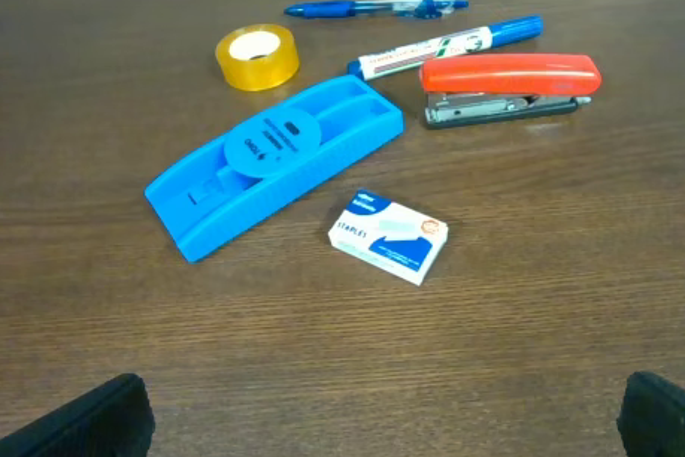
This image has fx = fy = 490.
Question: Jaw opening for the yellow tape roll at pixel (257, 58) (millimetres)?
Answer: Approx. 54 millimetres

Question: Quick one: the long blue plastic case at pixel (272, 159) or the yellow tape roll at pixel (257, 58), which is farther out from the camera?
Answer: The yellow tape roll

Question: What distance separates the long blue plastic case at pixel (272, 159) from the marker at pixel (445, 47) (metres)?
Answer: Approx. 0.147 metres

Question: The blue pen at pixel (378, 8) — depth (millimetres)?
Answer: Approx. 375 millimetres

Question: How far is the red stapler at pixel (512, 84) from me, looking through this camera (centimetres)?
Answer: Approx. 27.3 centimetres

